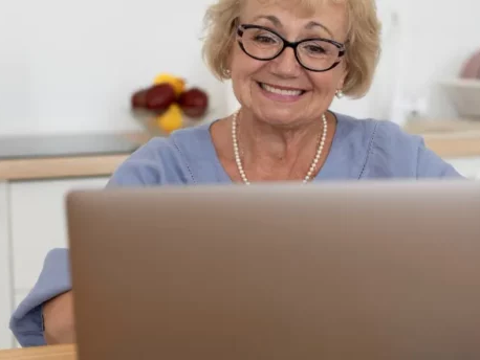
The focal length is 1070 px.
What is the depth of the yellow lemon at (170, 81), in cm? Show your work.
Opposite edges: (155, 76), (185, 88)
True span ≈ 7.8 cm
Apparent span = √((185 − 155)² + (88 − 76)²) = 32 px
Distance from the camera = focal length × true span / apparent span = 1070 × 7.8 / 32 = 260.8 cm
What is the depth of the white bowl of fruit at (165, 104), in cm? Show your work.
Opposite edges: (130, 103), (209, 103)
True span ≈ 18.4 cm
Apparent span = 209 − 130 = 79 px
Distance from the camera = focal length × true span / apparent span = 1070 × 18.4 / 79 = 249.2 cm
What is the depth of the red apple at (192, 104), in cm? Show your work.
Opposite edges: (177, 102), (208, 102)
True span ≈ 7.5 cm
Apparent span = 208 − 177 = 31 px
Distance from the camera = focal length × true span / apparent span = 1070 × 7.5 / 31 = 258.9 cm
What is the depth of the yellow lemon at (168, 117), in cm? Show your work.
Opposite edges: (158, 126), (182, 112)
True span ≈ 6.5 cm
Apparent span = √((182 − 158)² + (126 − 112)²) = 28 px
Distance from the camera = focal length × true span / apparent span = 1070 × 6.5 / 28 = 248.4 cm
